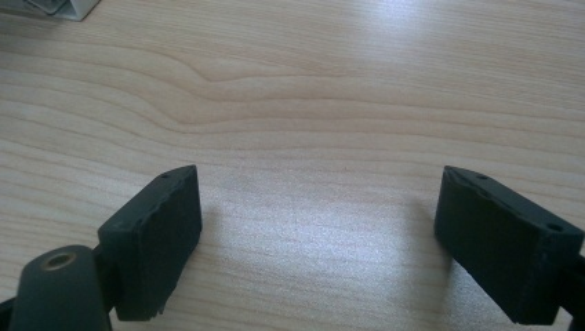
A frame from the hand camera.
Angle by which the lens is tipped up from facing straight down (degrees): 27 degrees
